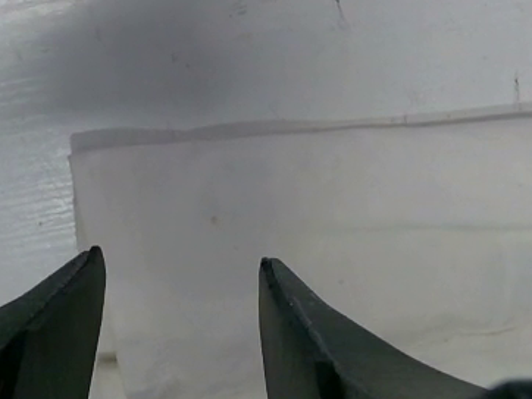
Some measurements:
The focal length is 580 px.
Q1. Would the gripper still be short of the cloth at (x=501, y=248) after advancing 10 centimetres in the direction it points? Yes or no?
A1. no

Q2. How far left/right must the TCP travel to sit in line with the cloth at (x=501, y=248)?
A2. right 5.5 inches

